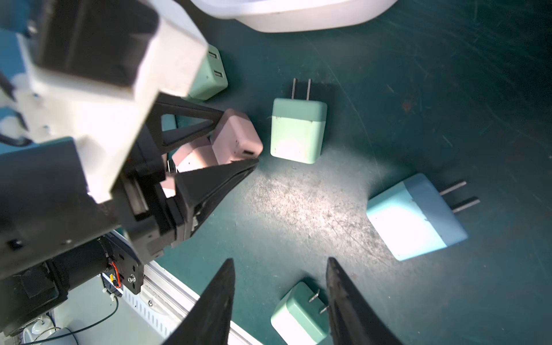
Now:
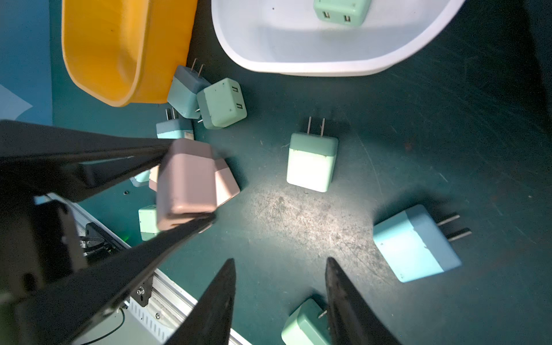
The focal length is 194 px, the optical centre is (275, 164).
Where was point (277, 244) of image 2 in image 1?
[265, 225]
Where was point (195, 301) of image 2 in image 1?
[187, 289]
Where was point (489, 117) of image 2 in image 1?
[503, 64]
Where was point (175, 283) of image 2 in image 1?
[165, 270]
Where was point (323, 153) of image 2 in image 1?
[309, 119]
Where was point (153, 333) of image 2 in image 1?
[147, 320]
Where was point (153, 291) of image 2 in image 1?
[145, 279]
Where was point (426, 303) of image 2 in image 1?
[427, 283]
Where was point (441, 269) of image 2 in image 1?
[443, 244]
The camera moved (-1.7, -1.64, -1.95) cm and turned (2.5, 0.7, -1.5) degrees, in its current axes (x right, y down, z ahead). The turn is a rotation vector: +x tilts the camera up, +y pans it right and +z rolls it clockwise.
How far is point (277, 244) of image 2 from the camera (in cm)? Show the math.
In image 1: (265, 225)
Lens distortion: small
Corrected for the turn = (265, 225) rotated by (-2.5, -0.7, 1.5) degrees = (261, 234)
Disparity in x = 261 - 277 = -16 px
Pixels from centre = 261 - 275 = -14 px
Depth = (focal length * move right - pixels from centre * move ahead) / disparity = (194 * (-1.7) - (-14) * (-1.95)) / (-16) = (-329.8 - 27.3) / (-16) = -357.1 / (-16) = 22.3 cm
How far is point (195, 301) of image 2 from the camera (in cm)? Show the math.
In image 1: (187, 289)
Lens distortion: small, but non-square pixels can throw off triangulation
Depth ~ 29.8 cm
